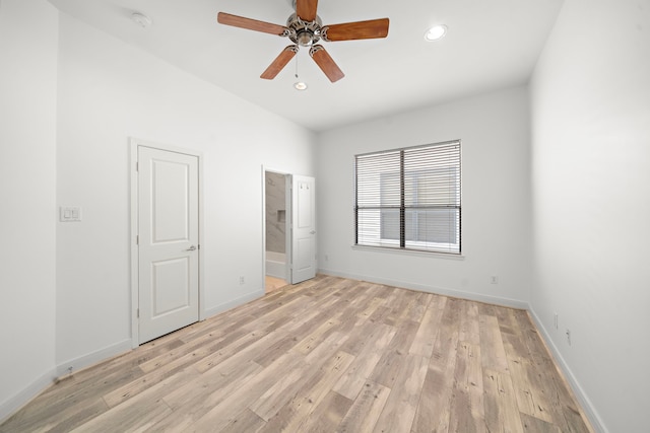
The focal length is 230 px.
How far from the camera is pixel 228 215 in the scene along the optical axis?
10.9ft

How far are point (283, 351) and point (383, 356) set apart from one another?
37.5 inches

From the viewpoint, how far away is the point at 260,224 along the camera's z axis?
377 centimetres

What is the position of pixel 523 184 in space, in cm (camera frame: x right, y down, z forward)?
(271, -44, 318)

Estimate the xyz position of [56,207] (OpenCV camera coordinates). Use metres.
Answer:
(-2.22, -0.08, 1.93)

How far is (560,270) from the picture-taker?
2076 mm

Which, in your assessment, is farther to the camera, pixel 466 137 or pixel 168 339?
pixel 466 137

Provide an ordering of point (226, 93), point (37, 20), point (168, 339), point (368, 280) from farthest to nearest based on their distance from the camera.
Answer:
point (368, 280), point (226, 93), point (168, 339), point (37, 20)

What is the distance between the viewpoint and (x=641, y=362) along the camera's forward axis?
3.58ft

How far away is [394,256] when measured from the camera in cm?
422

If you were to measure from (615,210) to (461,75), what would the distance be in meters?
2.40

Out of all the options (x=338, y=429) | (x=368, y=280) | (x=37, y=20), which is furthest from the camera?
(x=368, y=280)

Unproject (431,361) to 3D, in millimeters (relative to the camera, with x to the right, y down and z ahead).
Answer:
(961, 1316, 2115)

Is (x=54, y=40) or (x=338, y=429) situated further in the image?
(x=54, y=40)

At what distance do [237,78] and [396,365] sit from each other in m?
3.64

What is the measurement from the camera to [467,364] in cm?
207

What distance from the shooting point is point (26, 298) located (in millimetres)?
1712

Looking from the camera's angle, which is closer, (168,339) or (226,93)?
(168,339)

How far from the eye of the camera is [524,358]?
84.3 inches

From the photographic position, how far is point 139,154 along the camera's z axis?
2.41 m

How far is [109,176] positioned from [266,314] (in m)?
2.29

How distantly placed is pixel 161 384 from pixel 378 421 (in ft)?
5.46

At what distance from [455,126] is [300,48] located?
2621 mm
